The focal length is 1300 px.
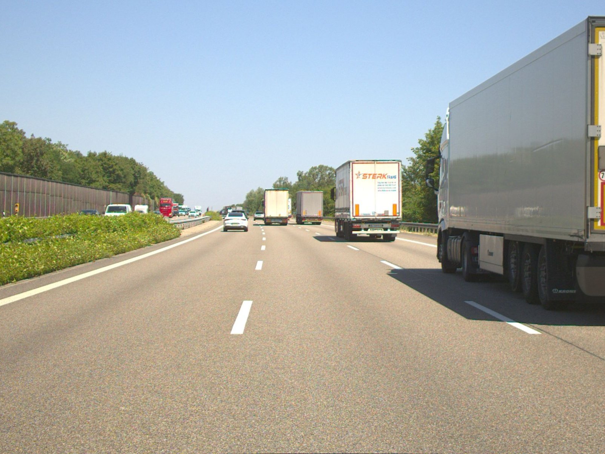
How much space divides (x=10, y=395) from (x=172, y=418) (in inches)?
74.5

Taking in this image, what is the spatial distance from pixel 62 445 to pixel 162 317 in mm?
10217

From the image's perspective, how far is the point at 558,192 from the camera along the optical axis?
1913 centimetres

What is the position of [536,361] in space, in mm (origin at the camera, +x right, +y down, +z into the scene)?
(2410, 1371, 13287)

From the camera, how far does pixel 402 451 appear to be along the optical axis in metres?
8.39

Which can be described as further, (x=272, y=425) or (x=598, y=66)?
(x=598, y=66)

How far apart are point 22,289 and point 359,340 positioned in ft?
37.6

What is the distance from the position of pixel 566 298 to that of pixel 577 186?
1862mm

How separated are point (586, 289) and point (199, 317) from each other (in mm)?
5534

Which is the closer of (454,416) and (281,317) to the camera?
(454,416)

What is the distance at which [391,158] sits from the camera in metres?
62.7

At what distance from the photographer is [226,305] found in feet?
68.0

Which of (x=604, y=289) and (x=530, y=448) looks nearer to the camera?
(x=530, y=448)

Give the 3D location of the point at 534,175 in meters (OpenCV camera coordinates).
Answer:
(3.76, -0.84, 21.01)

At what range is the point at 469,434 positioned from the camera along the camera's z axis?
8973 mm

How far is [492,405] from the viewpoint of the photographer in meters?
10.3

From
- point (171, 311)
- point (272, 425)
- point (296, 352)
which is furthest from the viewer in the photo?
point (171, 311)

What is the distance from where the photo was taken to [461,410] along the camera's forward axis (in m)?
10.1

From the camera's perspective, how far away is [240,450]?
8.26m

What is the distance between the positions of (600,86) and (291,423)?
882cm

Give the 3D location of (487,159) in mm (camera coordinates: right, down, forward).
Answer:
(3736, -1352, 26039)

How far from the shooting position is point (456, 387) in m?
11.2

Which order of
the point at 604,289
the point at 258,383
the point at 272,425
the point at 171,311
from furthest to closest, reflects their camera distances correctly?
the point at 171,311 → the point at 604,289 → the point at 258,383 → the point at 272,425
